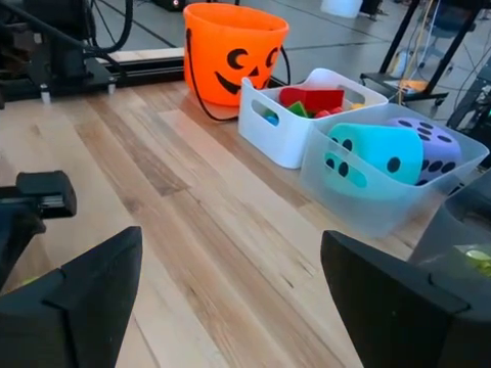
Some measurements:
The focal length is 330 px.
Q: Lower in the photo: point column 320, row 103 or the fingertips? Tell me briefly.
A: The fingertips are lower in the photo.
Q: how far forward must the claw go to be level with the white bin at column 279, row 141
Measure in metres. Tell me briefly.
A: 0.338 m from the fingertips.
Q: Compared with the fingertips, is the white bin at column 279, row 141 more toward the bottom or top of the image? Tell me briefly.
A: The white bin at column 279, row 141 is closer to the top edge than the fingertips.
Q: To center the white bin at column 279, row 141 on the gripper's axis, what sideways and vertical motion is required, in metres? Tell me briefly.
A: It's 0.091 m to the right and 0.046 m down.
